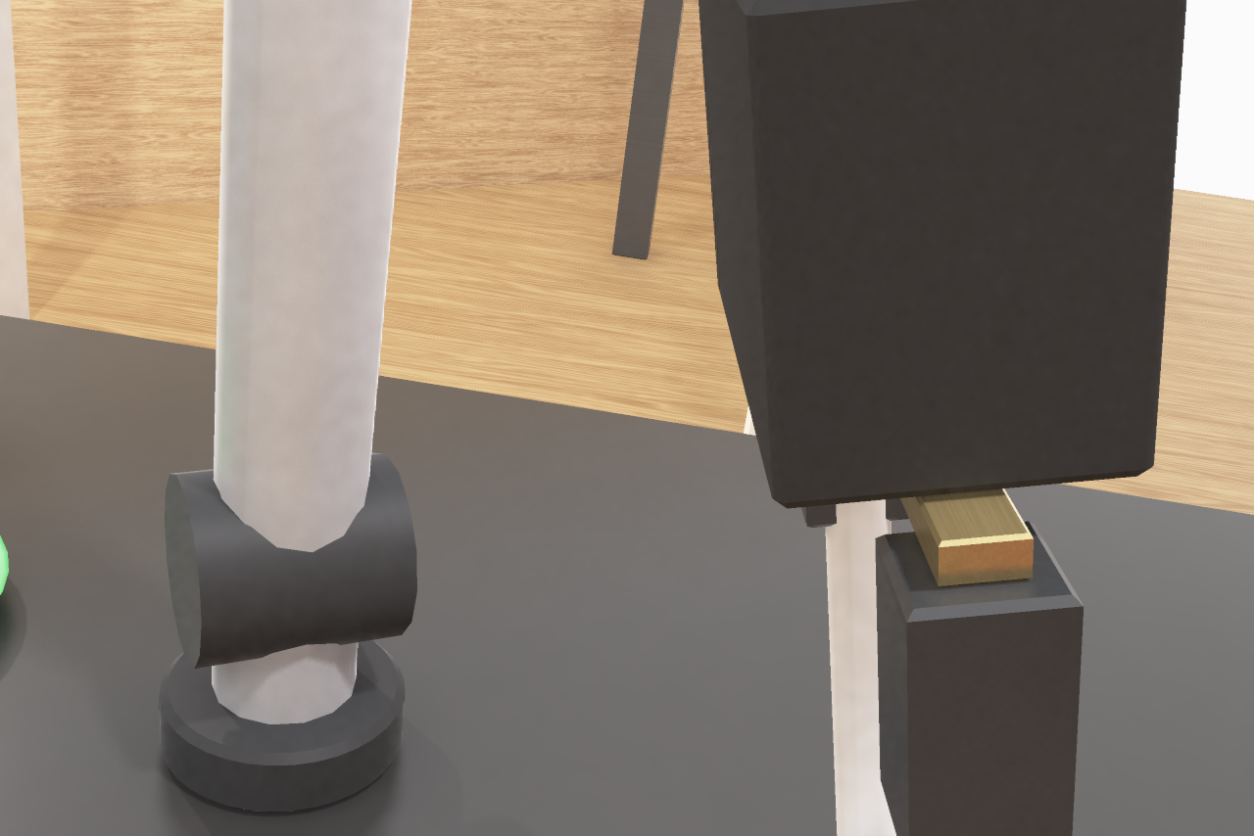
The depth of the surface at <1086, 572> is 96.6 cm.
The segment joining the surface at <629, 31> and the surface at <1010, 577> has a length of 407.6 cm.
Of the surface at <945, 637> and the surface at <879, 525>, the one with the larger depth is the surface at <879, 525>.
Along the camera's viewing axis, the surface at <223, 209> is 55.9 cm out.
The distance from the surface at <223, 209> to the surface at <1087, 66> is 46.7 cm.
